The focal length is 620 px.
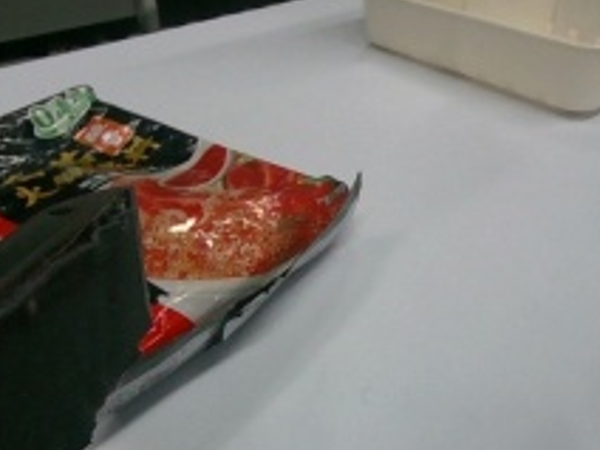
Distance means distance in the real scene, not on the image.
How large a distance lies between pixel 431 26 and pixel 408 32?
2.5 cm

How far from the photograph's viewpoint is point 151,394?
0.224 m

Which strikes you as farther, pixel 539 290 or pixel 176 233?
pixel 539 290

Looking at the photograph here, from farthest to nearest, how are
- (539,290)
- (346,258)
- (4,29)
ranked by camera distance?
(4,29) → (346,258) → (539,290)

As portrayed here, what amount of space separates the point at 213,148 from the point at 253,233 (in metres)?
0.091

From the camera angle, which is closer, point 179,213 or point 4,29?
point 179,213

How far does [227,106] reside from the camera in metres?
0.420

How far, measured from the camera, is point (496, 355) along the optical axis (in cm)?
22.8

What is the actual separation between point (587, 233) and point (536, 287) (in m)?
0.054

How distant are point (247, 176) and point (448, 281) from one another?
0.104 m

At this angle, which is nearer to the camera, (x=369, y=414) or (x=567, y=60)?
(x=369, y=414)

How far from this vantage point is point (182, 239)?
9.08 inches

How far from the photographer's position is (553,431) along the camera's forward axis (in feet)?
0.657

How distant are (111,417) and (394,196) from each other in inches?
6.78

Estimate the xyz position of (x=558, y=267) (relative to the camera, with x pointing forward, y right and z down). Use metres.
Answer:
(0.268, 0.118, 0.020)

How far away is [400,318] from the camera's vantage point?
248mm

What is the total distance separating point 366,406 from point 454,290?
2.83 inches

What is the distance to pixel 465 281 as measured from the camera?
26.4cm

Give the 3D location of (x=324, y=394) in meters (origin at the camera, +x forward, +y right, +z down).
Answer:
(0.219, 0.009, 0.059)

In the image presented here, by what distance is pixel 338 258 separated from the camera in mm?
281

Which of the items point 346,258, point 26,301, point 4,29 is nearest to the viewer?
point 26,301

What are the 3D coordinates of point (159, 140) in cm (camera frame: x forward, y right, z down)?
(33.1, -7.2, -4.5)

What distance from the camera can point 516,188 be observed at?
0.325 m
